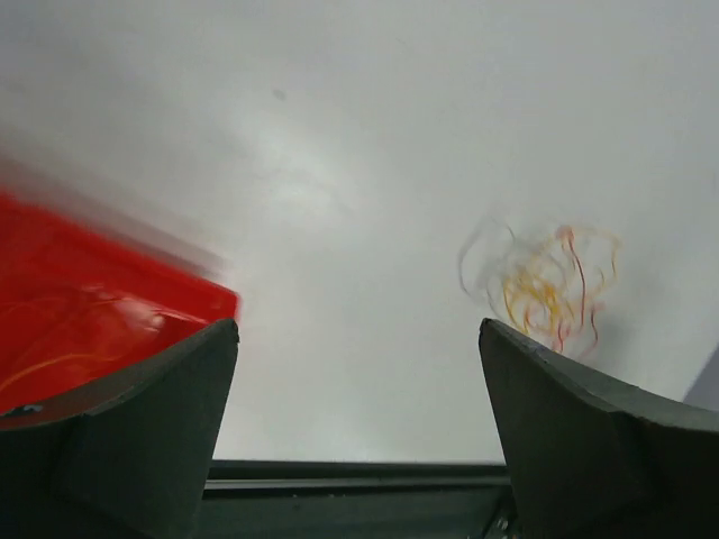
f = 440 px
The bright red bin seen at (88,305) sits 17.1 cm from the gripper's fingertips.
